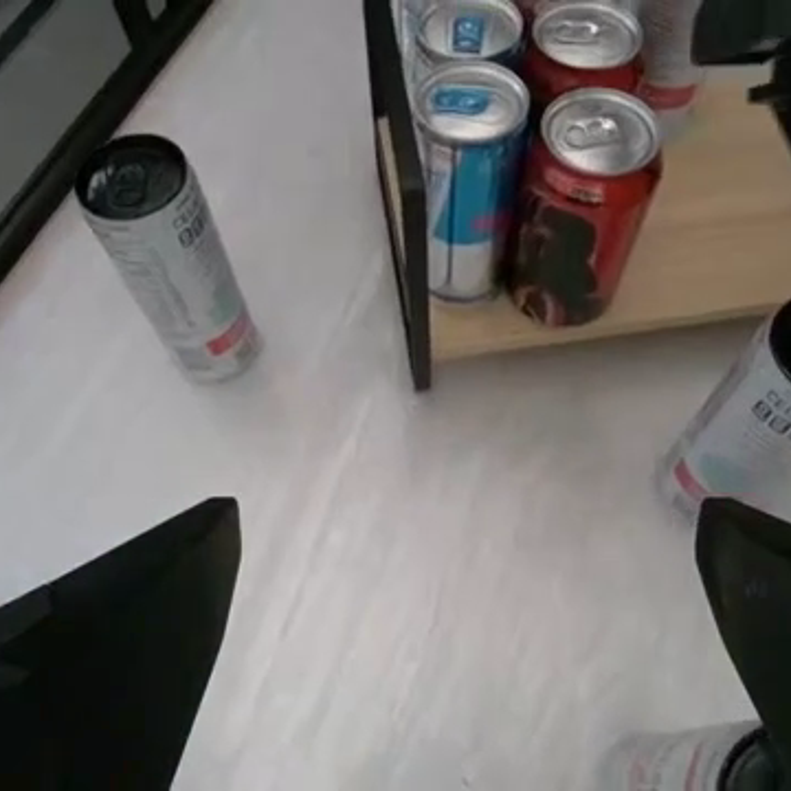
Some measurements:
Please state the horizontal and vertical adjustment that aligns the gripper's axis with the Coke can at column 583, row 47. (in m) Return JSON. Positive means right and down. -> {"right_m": 0.080, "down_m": -0.100}
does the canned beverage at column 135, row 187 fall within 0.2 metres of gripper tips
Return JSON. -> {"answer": false}
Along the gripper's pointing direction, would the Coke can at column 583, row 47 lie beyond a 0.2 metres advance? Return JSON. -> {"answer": true}
